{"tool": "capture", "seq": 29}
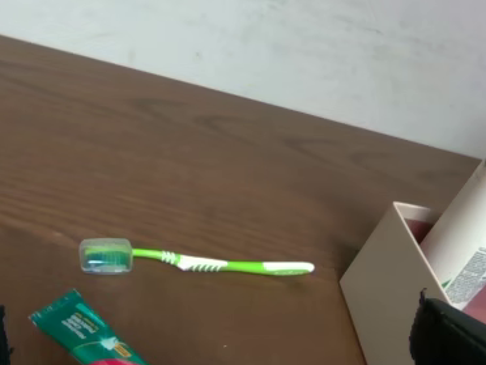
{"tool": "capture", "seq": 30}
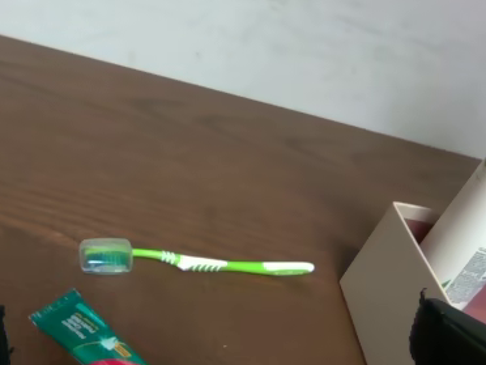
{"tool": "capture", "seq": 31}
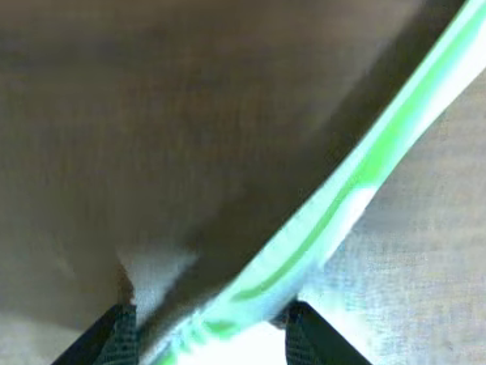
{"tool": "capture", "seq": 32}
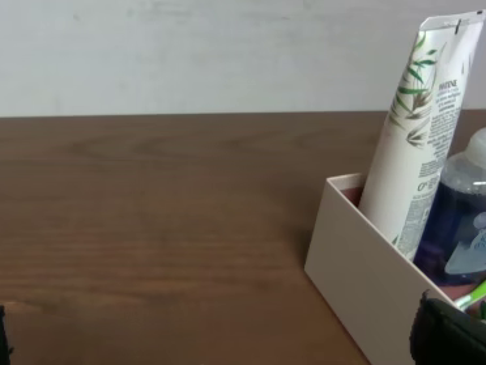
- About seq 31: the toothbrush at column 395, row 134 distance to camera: 0.09 m
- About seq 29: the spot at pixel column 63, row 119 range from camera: 0.43 m
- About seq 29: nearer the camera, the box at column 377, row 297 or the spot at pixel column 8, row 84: The box at column 377, row 297
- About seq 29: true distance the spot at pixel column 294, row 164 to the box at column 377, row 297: 0.22 m
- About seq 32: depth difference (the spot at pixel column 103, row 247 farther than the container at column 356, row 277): 0.06 m
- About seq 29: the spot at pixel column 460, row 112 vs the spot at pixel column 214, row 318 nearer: The spot at pixel column 214, row 318
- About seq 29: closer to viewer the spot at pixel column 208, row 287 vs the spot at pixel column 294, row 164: The spot at pixel column 208, row 287
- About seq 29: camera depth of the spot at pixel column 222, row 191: 0.43 m
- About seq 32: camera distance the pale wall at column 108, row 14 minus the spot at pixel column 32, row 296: 0.21 m
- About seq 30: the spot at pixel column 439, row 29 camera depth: 0.59 m
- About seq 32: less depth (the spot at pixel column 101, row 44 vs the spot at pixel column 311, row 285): The spot at pixel column 311, row 285
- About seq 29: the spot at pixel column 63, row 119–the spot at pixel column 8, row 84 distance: 0.09 m
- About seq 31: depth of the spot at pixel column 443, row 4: 0.08 m
